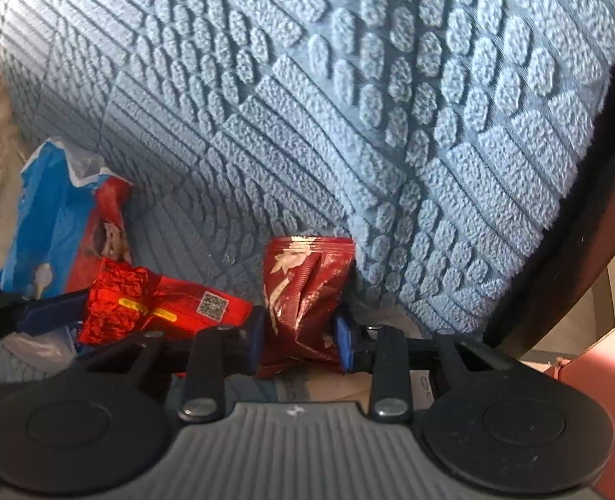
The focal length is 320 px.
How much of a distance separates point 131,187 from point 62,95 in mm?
82

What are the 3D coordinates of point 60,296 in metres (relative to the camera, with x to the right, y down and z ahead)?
(-0.133, 0.028, 0.138)

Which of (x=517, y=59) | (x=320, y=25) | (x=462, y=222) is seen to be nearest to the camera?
(x=517, y=59)

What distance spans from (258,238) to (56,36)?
0.173 meters

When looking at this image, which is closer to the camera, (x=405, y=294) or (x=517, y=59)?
(x=517, y=59)

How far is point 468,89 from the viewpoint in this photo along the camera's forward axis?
0.257 feet

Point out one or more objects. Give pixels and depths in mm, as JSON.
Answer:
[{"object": "dark red packet", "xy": [304, 296], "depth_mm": 128}]

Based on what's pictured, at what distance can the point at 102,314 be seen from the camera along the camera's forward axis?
15.0 centimetres

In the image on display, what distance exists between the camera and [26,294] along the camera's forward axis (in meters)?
0.145

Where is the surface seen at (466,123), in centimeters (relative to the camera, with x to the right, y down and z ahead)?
(4.9, -3.8, 8.6)

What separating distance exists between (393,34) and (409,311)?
12.1 centimetres

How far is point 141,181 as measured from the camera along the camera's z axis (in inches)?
7.09

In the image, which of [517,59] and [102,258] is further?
[102,258]

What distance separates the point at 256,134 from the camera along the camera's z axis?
12.5 cm

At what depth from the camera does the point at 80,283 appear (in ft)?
0.567

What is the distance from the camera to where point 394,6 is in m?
0.071

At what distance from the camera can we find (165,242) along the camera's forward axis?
189 millimetres

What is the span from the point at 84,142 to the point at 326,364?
0.201 m
